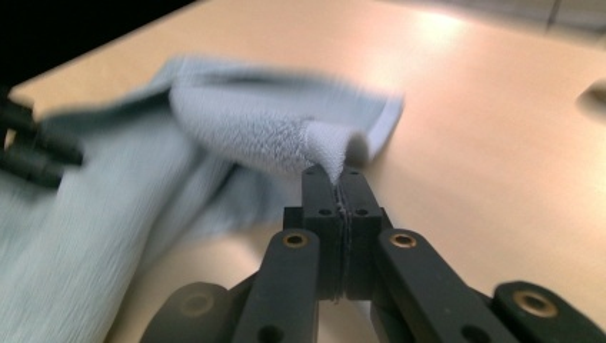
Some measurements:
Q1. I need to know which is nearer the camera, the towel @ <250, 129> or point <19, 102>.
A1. The closer one is the towel @ <250, 129>.

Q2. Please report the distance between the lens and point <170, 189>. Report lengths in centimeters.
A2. It's about 23 cm away.

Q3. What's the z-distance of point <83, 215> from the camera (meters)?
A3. The camera is 0.22 m from point <83, 215>.

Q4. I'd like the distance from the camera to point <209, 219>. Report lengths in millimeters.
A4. It's about 238 mm away.

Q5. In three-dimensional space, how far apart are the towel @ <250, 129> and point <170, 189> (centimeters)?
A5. 9 cm or so.

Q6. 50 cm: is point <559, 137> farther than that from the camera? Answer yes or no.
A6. No.

